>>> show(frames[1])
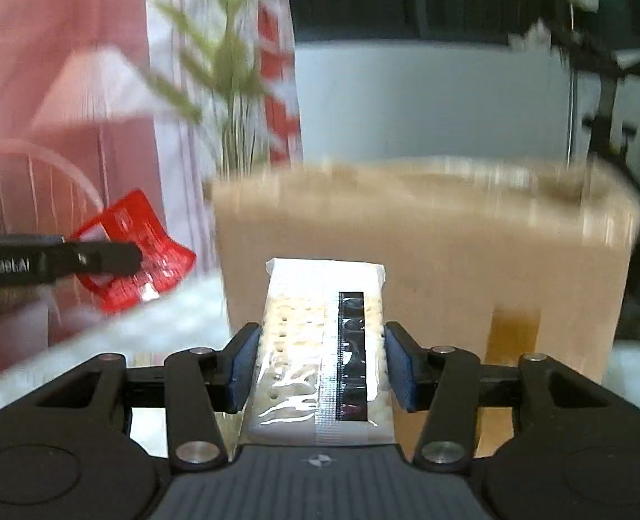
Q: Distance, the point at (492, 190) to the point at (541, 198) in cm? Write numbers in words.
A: five centimetres
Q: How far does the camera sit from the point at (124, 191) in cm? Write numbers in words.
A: sixty-three centimetres
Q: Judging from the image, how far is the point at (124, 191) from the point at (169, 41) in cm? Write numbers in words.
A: twenty-eight centimetres
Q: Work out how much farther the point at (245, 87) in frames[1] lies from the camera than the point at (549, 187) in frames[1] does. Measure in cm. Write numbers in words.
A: forty-five centimetres
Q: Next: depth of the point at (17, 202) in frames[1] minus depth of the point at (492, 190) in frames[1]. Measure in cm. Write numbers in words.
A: eleven centimetres
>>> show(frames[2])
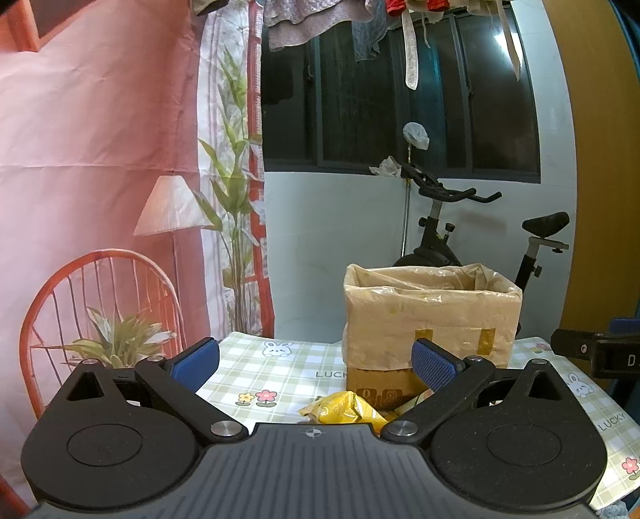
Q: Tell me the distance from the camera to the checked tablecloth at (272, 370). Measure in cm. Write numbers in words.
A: sixty-three centimetres
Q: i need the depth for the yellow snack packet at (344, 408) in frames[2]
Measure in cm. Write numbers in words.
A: thirty-nine centimetres
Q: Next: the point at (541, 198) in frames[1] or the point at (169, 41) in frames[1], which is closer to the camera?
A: the point at (541, 198) in frames[1]
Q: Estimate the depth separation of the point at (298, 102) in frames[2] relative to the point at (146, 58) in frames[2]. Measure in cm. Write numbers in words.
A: one hundred thirteen centimetres
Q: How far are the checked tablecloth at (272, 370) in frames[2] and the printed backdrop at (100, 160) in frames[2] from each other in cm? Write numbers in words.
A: fifty-four centimetres
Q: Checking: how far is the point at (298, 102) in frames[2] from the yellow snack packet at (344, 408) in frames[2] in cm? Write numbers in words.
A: one hundred sixty-four centimetres
